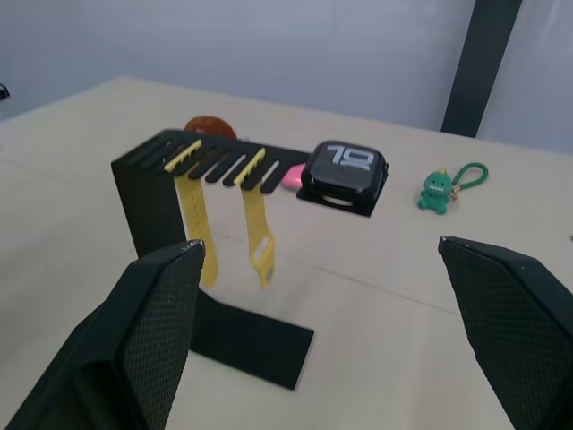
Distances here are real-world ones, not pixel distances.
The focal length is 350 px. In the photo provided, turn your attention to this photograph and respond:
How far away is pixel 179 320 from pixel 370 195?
0.388 feet

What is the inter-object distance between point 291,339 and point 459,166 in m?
0.338

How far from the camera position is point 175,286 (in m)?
0.080

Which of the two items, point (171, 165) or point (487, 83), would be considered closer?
point (171, 165)

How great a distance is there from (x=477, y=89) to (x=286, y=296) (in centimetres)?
58.7

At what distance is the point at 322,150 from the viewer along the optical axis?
19.5cm

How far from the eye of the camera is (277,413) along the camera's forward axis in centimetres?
23.5

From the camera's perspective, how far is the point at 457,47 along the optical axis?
0.684 metres

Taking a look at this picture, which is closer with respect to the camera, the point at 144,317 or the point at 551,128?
the point at 144,317

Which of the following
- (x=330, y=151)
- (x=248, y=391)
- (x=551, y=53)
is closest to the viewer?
(x=330, y=151)

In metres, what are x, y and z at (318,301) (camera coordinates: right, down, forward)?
(0.028, 0.077, 0.307)

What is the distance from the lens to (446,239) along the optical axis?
0.332ft

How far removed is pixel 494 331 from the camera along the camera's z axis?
0.078 m

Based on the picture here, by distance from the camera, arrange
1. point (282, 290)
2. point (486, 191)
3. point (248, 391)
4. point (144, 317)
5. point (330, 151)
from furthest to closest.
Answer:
point (486, 191), point (282, 290), point (248, 391), point (330, 151), point (144, 317)

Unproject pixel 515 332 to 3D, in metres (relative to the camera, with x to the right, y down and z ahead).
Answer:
(0.046, 0.024, 0.071)

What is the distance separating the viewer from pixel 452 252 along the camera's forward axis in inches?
3.81

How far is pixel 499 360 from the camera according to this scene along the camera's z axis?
76mm

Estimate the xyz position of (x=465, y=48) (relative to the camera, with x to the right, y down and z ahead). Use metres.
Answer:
(0.326, -0.299, 0.636)

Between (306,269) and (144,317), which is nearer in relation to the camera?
(144,317)

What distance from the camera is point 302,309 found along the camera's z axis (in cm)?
30.0

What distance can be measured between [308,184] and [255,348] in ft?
0.494

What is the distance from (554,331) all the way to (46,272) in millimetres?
394

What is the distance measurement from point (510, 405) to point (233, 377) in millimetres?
217
